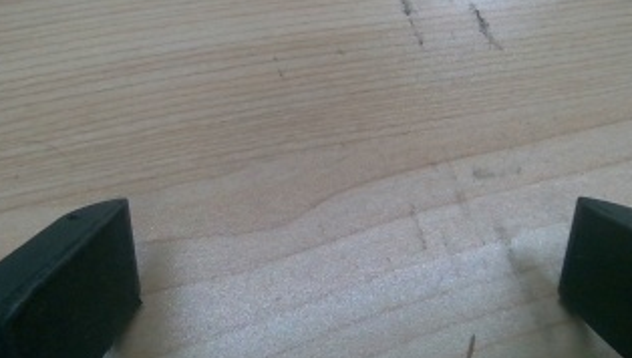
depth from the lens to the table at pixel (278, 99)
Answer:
The table at pixel (278, 99) sits about 12.2 centimetres away.
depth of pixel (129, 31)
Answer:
Pixel (129, 31) sits about 13.3 centimetres away.
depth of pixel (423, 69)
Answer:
Pixel (423, 69) sits about 12.8 centimetres away.
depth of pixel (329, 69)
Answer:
Pixel (329, 69) sits about 12.7 centimetres away.
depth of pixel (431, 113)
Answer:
Pixel (431, 113) sits about 12.1 centimetres away.
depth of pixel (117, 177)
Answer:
Pixel (117, 177) sits about 11.0 centimetres away.
